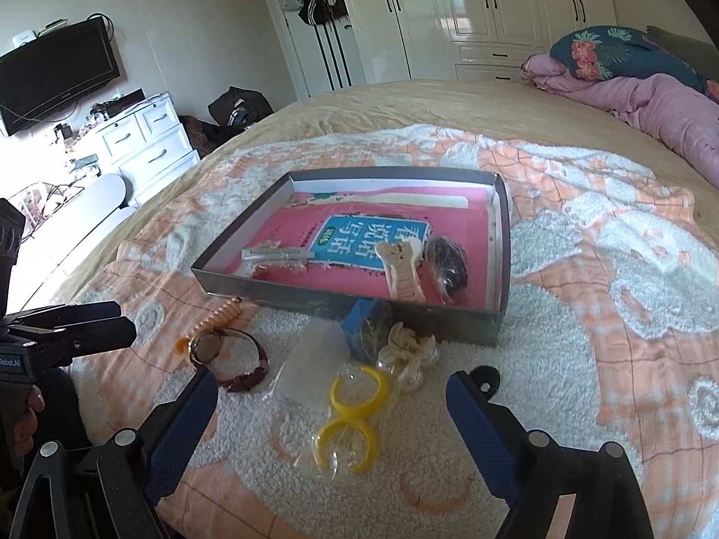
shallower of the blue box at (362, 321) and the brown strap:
The blue box
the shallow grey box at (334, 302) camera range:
23.8 cm
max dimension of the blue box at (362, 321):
4.8 cm
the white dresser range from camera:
122.5 cm
